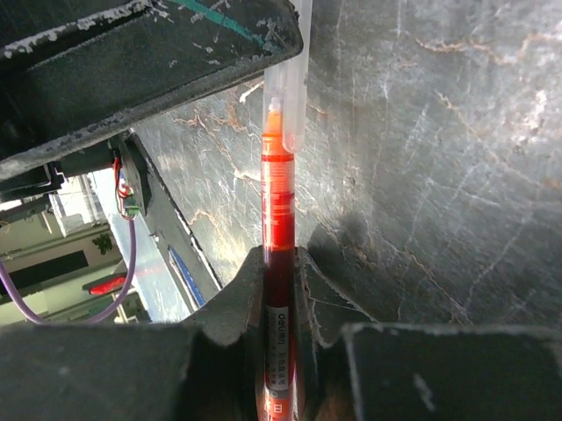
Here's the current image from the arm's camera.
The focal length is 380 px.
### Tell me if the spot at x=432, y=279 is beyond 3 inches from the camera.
yes

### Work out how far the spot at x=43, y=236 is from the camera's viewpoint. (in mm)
5444 millimetres

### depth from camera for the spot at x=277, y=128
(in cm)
10.4 centimetres

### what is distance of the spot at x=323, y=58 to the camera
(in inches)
4.2 inches

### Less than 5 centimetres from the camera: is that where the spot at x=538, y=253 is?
no

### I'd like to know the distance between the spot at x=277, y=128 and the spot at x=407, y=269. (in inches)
2.1 inches

